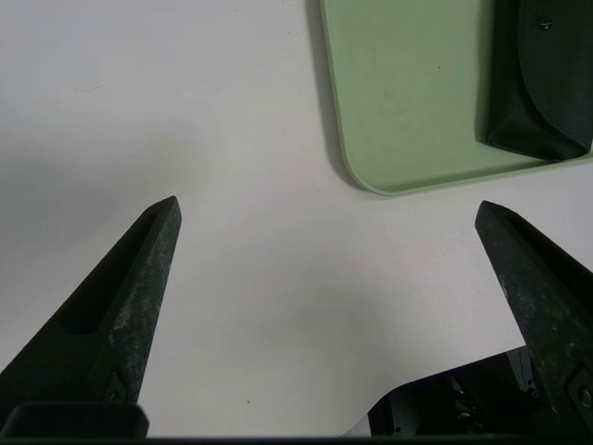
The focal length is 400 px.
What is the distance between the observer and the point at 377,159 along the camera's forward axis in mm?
279

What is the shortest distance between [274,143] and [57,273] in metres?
0.153

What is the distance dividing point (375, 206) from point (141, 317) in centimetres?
21.6

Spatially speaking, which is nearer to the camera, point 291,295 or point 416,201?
point 291,295

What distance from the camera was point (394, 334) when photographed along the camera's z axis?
292mm

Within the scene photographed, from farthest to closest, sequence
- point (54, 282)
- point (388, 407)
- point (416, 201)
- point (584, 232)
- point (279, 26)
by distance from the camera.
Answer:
point (388, 407)
point (584, 232)
point (416, 201)
point (279, 26)
point (54, 282)

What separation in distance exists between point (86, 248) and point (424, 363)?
0.249 meters

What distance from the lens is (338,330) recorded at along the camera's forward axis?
0.280 meters

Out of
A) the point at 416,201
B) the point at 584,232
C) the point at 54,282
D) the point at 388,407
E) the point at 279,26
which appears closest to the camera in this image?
the point at 54,282

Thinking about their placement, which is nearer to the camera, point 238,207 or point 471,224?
point 238,207

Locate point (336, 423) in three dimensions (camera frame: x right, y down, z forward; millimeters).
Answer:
(29, 144, 283)

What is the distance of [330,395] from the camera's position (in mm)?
281

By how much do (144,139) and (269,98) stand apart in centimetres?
8.3

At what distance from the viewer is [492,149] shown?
304mm

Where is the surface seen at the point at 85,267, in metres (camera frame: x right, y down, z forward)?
(-0.126, 0.027, 0.236)

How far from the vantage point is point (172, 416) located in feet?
0.830

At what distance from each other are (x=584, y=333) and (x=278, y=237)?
0.661 ft

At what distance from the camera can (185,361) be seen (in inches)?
9.99

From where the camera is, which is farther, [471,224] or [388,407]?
[388,407]

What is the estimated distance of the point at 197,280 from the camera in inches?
9.99

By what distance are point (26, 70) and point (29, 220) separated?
0.085 metres

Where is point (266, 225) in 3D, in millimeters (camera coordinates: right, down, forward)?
(-20, 2, 264)

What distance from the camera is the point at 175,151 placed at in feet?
0.810
